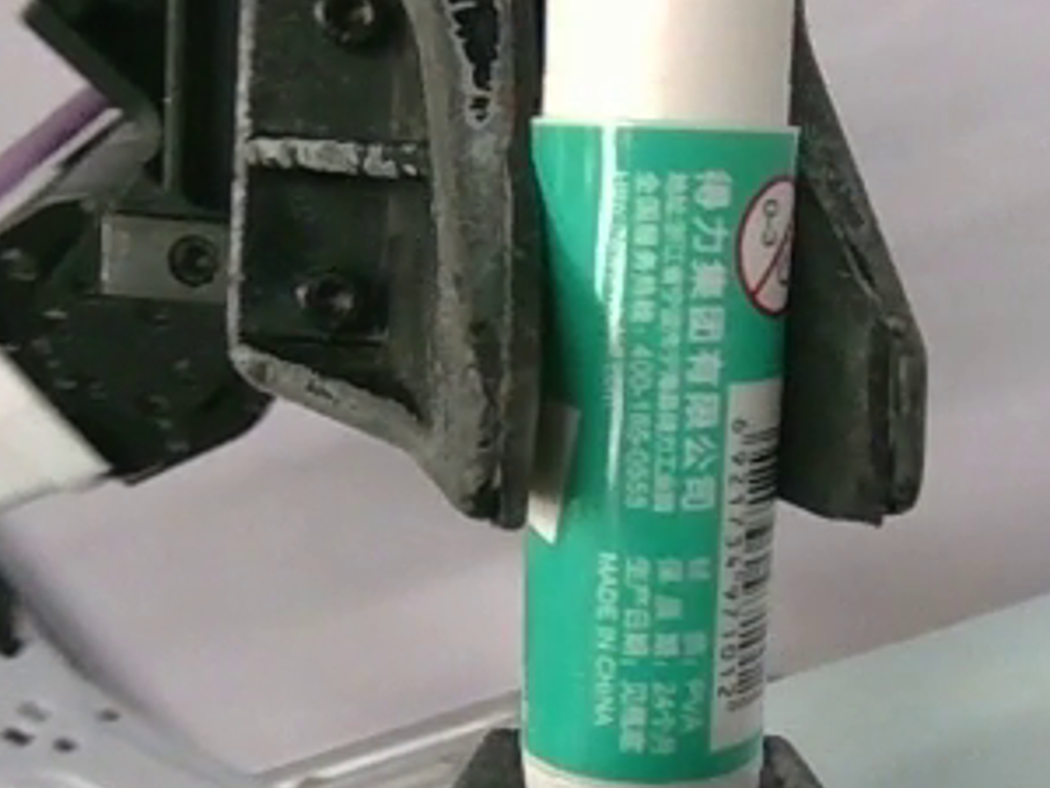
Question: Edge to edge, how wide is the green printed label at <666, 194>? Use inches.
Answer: I'd say 0.7 in.

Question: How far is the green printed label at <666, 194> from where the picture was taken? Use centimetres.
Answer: The depth is 10.1 cm.

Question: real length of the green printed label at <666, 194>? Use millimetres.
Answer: I'd put the green printed label at <666, 194> at 47 mm.

